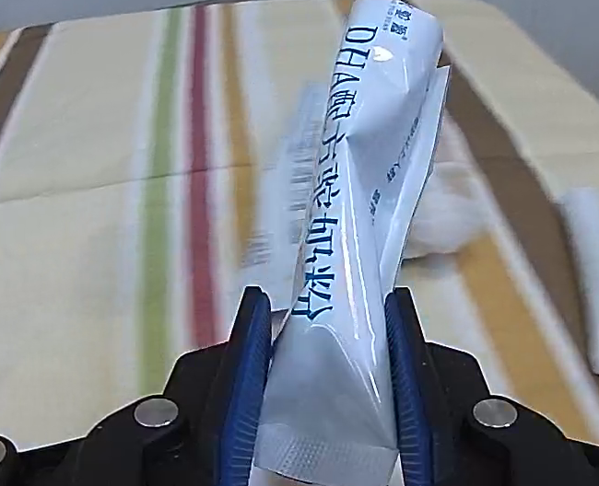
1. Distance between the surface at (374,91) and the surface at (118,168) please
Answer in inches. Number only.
7.1
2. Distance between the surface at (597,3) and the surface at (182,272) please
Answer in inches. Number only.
24.9
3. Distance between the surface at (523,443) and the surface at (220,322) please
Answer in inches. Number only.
6.1
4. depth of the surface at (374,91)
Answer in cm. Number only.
13.5
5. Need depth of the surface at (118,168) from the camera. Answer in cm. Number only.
27.8
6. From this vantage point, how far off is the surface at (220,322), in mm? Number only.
215
